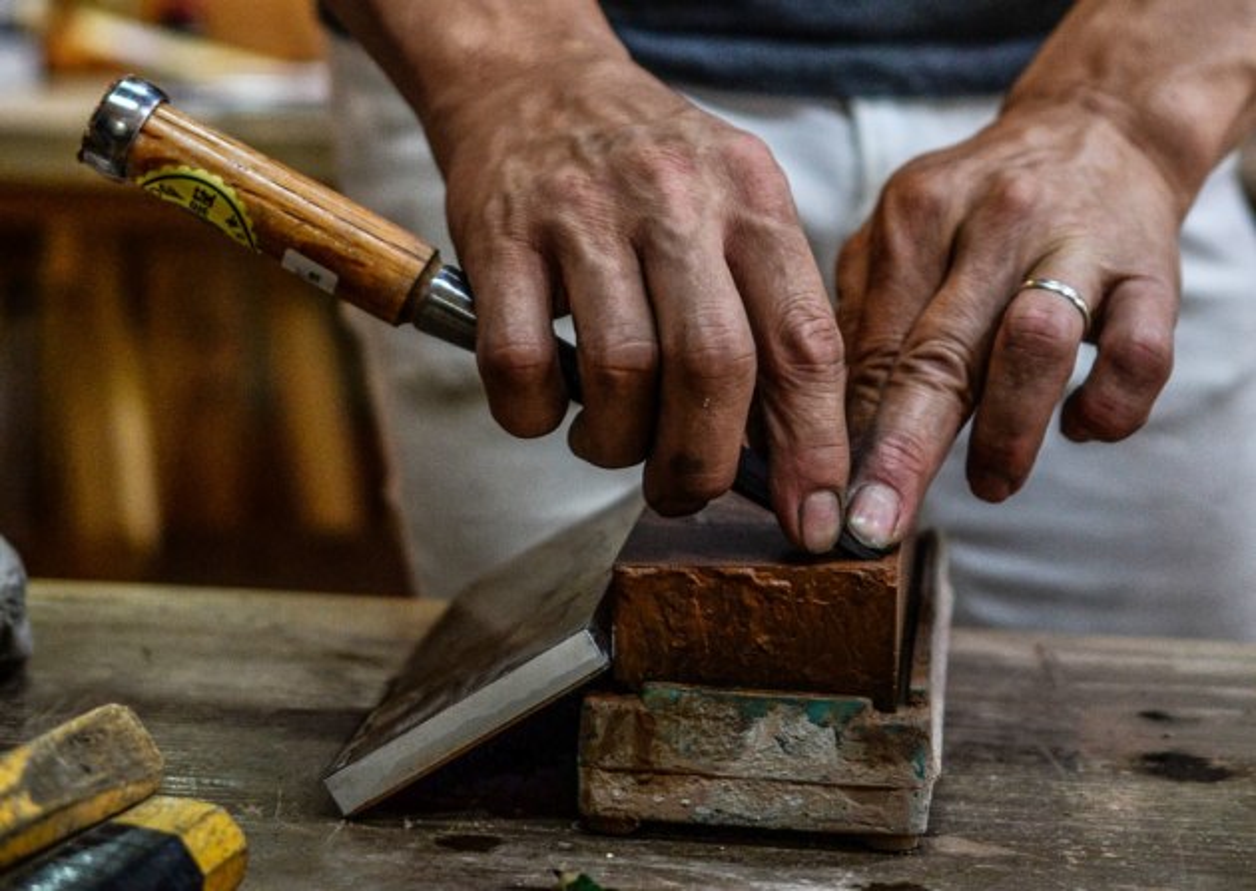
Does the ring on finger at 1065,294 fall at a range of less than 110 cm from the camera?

yes

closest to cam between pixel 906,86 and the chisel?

the chisel

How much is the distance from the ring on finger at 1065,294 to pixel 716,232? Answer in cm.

10 cm

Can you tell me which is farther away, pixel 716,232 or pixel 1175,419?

pixel 1175,419

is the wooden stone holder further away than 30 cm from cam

yes

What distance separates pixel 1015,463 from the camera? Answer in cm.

65 cm

